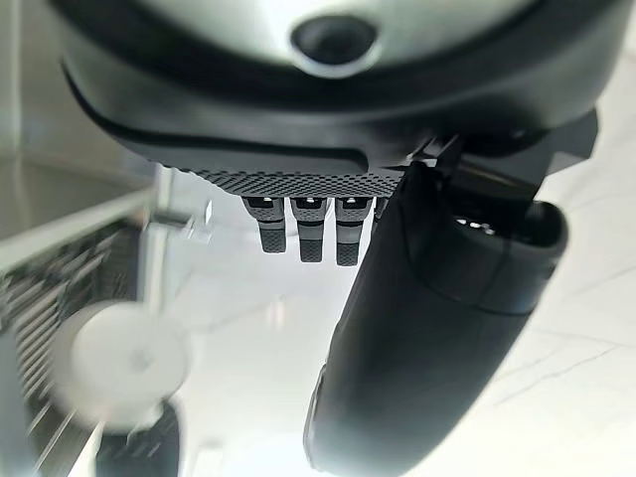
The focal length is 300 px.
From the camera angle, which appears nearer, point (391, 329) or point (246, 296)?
point (391, 329)

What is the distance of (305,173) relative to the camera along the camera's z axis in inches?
2.85

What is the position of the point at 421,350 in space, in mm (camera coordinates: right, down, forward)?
(18, 20, 62)

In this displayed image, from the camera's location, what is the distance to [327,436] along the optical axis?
0.269 feet

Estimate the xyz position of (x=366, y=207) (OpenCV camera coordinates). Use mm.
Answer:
(17, -22, 155)

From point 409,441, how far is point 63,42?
0.103m

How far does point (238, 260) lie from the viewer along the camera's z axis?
68.0 cm

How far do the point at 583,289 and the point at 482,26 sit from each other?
2.723 ft

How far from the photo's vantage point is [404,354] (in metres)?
0.063

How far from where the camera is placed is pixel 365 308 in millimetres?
67

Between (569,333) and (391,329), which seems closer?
(391,329)

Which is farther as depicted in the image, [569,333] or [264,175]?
[569,333]

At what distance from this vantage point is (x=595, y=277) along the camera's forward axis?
2.152 ft

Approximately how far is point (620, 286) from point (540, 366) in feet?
0.814

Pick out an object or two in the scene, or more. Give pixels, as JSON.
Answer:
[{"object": "bowl", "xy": [120, 366]}]

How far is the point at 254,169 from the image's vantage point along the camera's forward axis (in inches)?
2.79

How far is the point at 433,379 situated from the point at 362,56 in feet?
0.201

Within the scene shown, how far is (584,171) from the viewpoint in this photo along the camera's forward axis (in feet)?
1.934
